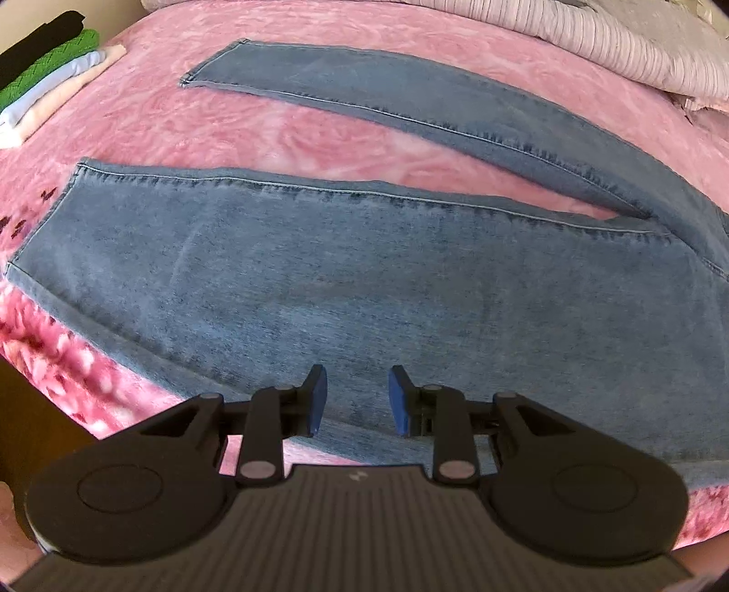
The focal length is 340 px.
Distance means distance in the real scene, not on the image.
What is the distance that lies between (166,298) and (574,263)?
0.299m

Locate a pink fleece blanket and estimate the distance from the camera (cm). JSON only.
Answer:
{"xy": [281, 132], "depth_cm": 30.4}

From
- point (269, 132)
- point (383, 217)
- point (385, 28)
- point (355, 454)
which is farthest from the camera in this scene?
point (385, 28)

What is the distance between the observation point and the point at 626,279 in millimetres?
219

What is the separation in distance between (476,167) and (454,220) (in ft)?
0.282

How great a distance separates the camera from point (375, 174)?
0.274m

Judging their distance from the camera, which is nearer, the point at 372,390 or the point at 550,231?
the point at 372,390

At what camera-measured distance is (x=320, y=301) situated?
0.211 meters

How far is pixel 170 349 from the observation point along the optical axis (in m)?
0.191

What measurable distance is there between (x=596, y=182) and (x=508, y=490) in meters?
0.324

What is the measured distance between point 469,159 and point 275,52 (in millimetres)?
343

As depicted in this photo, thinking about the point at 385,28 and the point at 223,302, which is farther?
the point at 385,28

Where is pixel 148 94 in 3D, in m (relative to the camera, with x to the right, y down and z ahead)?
(-0.305, -0.282, 0.362)

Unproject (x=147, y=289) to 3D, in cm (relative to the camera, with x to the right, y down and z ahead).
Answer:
(-15.1, -0.1, 20.9)

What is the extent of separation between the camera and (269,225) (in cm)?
23.9

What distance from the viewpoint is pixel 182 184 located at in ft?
0.848

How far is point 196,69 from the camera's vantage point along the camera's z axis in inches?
14.94

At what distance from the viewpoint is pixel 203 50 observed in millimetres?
438
